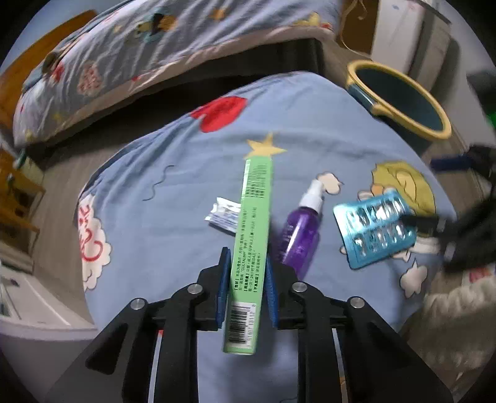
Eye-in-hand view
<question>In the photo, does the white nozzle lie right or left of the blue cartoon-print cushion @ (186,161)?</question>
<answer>right</answer>
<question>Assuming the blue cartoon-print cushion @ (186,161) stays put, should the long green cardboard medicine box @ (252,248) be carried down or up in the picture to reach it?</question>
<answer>up</answer>
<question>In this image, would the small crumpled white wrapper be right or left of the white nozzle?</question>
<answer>left</answer>
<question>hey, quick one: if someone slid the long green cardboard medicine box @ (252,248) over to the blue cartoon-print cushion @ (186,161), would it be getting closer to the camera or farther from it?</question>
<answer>farther</answer>
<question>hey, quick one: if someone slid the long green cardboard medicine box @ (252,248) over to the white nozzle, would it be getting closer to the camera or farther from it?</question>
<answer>farther</answer>
